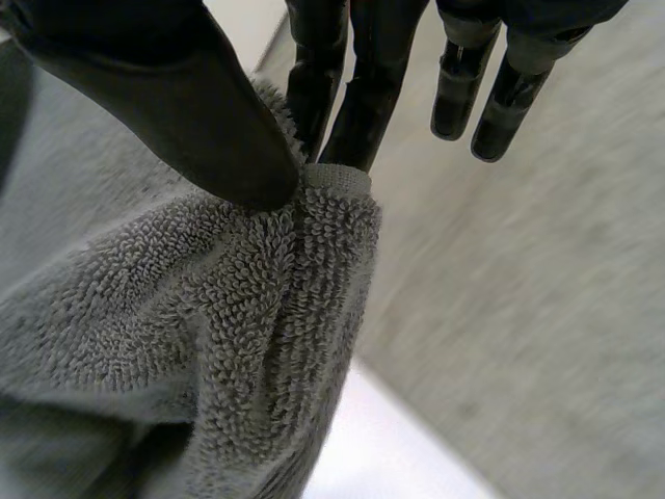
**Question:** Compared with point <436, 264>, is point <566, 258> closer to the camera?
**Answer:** yes

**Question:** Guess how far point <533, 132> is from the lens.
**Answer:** 62.4 cm

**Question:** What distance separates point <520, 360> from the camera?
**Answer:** 60.3 cm

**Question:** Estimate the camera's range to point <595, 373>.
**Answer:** 55.2 cm

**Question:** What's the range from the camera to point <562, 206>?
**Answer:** 59.3 cm

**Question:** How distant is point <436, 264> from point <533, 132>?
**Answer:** 25.2 cm

